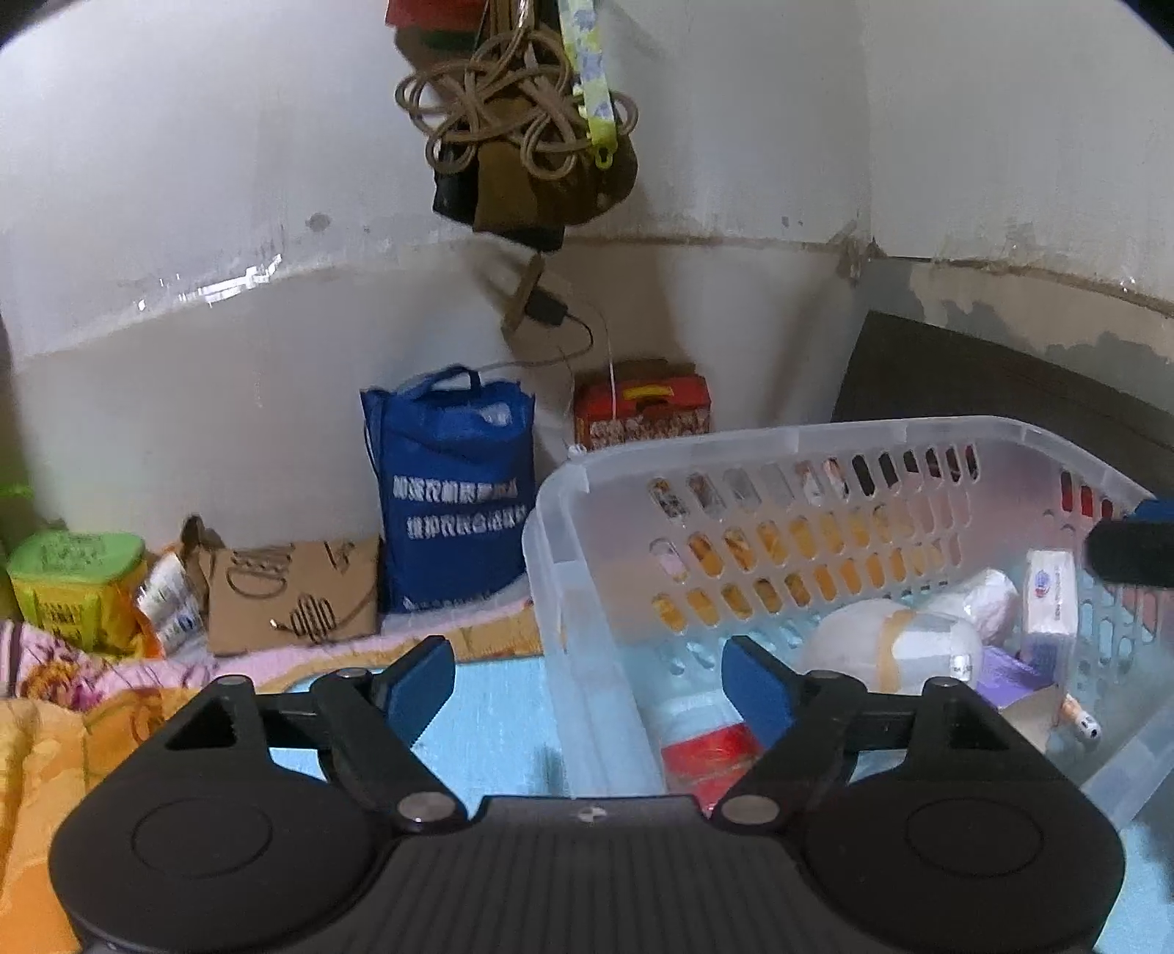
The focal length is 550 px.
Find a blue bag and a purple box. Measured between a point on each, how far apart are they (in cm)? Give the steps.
Blue bag: pixel (456, 492), depth ~ 79.0 cm
Purple box: pixel (1013, 672), depth ~ 17.1 cm
Gap across the image ~ 38.2 cm
Depth gap = 79.0 - 17.1 = 61.9 cm
Straight-line distance = sqrt(gap across the image**2 + depth gap**2) = sqrt(38.2**2 + 61.9**2) = 72.7 cm
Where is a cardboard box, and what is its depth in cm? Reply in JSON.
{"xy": [294, 595], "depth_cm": 80.0}
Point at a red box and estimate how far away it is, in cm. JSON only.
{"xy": [643, 412], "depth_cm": 98.7}
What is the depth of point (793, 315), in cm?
108.3
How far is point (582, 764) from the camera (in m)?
0.099
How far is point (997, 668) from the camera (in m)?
0.177
